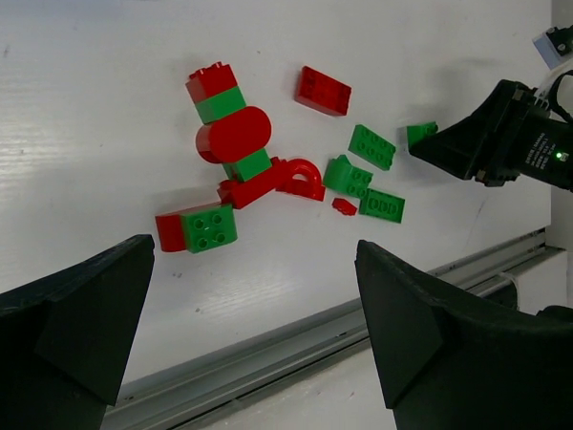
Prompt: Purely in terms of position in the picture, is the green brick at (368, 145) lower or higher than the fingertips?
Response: higher

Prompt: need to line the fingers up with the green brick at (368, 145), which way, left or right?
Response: right

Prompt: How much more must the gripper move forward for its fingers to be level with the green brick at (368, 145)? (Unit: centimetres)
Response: 24.5

